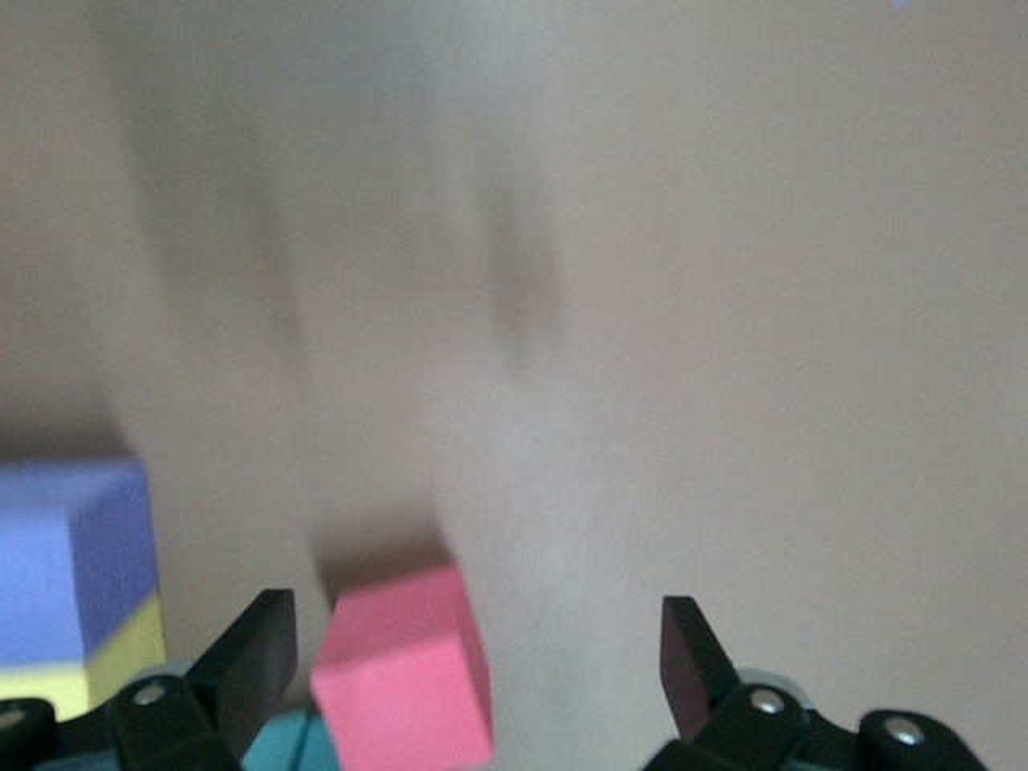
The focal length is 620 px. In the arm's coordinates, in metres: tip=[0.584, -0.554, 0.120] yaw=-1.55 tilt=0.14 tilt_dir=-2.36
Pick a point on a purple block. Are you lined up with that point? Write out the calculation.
Purple block: at (66, 554)
Spot straight below the gripper: (471, 477)
Error right in the picture ~ -0.146 m
Error up in the picture ~ -0.004 m
Picture right, in the arm's axes = (cos(yaw), sin(yaw)) = (cos(-1.55), sin(-1.55)) = (0.021, -1.000)
Picture up, in the arm's axes = (-sin(yaw), cos(yaw)) = (1.000, 0.021)
Move = error right * picture right + error up * picture up = -0.146 * (0.021, -1.000) + (-0.004) * (1.000, 0.021) = (-0.007, 0.146) m
New position = tip + move = (0.584, -0.554) + (-0.007, 0.146) = (0.577, -0.408) m
Distance to move = sqrt((-0.007)**2 + 0.146**2) = 0.146 m
Lined up (within 0.02 m)? 0.146 >= 0.02, so no
